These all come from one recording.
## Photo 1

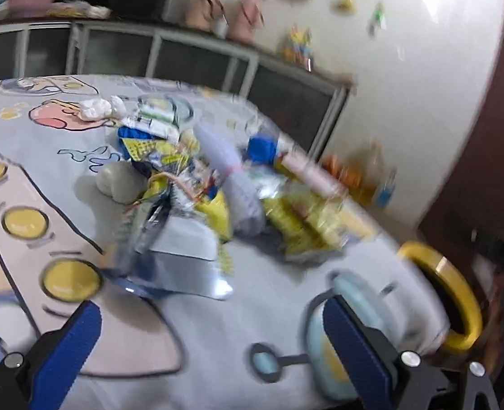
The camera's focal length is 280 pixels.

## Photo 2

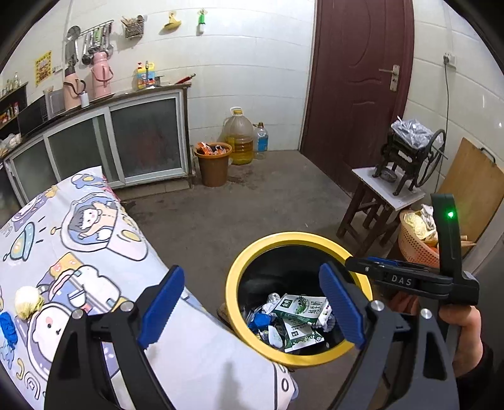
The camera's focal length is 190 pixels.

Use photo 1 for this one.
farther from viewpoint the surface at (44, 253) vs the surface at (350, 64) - the surface at (350, 64)
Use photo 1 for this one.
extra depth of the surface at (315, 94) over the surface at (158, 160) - 1.15 metres
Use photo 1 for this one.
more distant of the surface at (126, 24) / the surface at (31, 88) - the surface at (126, 24)
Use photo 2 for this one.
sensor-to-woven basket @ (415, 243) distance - 0.55 metres
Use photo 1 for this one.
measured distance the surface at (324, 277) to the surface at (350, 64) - 1.91 metres
